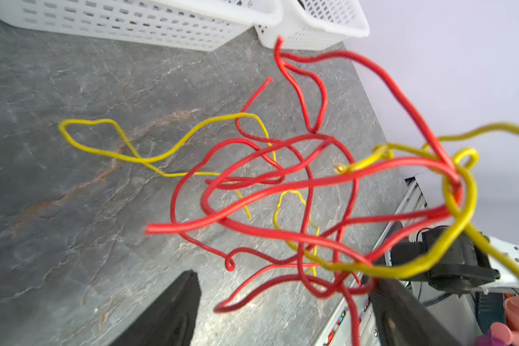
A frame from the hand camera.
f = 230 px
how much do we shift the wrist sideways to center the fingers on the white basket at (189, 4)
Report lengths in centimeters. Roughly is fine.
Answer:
I need to move sideways to line up with the white basket at (189, 4), and the move is 7 centimeters left.
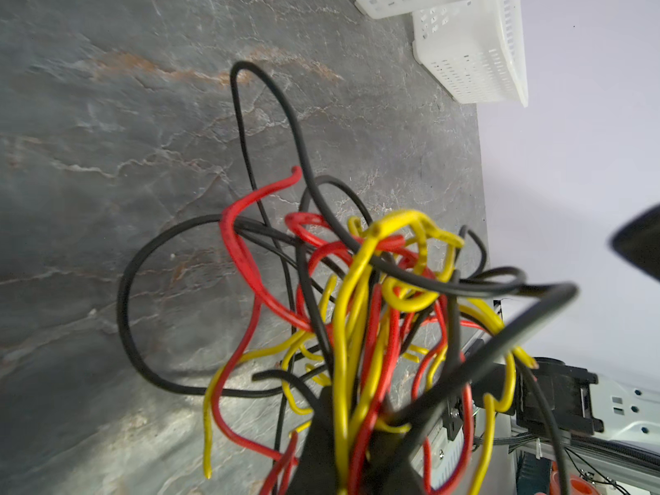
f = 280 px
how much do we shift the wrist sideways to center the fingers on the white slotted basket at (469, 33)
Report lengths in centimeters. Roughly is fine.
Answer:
I need to move sideways to line up with the white slotted basket at (469, 33), and the move is 14 centimeters right.
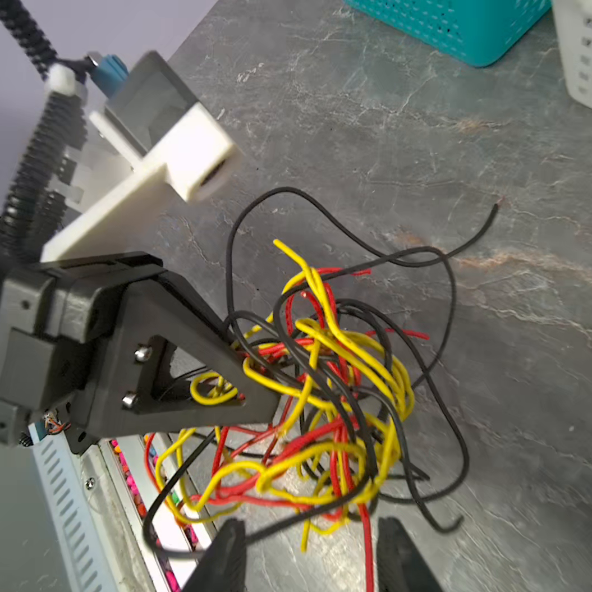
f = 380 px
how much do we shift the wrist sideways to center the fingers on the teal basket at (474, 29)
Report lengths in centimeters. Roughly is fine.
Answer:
I need to move sideways to line up with the teal basket at (474, 29), and the move is 12 centimeters right.
